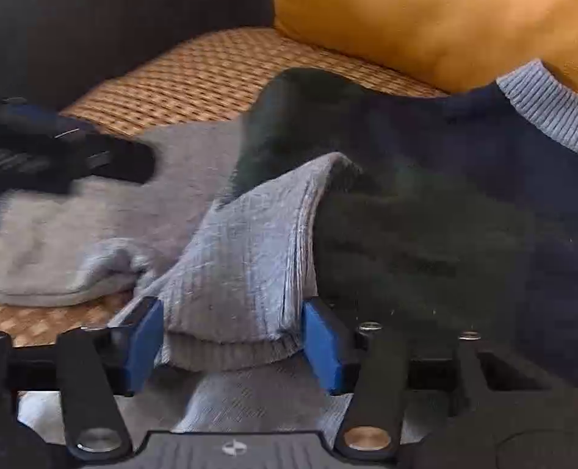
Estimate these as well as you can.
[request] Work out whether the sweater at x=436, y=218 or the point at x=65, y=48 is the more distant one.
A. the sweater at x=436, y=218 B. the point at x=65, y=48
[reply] B. the point at x=65, y=48
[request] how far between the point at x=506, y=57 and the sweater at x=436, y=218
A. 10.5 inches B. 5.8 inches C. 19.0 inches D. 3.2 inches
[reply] B. 5.8 inches
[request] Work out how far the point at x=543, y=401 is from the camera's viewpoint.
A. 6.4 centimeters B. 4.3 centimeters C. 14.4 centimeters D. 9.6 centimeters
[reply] A. 6.4 centimeters
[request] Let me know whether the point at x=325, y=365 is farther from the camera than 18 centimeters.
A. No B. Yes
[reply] A. No
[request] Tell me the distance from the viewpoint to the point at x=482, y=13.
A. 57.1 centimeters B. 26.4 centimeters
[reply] B. 26.4 centimeters
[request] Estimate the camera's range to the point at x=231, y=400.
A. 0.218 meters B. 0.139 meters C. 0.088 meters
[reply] B. 0.139 meters
